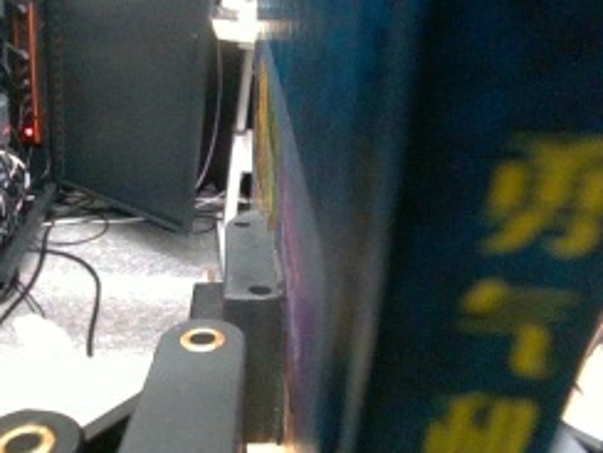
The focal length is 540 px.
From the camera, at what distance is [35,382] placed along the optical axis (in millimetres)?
349

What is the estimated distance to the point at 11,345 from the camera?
1252 mm

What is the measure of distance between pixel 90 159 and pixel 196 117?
0.516m

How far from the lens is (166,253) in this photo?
5.769 ft

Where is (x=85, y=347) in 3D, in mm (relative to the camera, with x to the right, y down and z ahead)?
(-548, 308, 1300)

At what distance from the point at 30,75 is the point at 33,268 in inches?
24.10

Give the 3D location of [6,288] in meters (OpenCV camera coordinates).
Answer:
(-0.840, 0.176, 1.431)

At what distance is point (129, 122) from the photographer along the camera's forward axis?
160.0 cm

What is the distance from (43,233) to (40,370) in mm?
1527

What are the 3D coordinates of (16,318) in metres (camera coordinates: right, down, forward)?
(-0.762, 0.245, 1.345)

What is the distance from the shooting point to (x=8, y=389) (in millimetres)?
339

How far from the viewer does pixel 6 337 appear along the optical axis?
127.1 centimetres

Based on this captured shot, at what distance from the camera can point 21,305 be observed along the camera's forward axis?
1388mm

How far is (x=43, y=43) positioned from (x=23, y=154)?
35.7 cm

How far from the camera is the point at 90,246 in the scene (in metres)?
1.715

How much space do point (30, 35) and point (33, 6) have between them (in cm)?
8.7

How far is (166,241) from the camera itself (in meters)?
1.822

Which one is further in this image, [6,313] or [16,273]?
[16,273]

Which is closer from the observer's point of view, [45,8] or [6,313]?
[6,313]

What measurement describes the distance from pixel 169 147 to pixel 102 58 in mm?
351
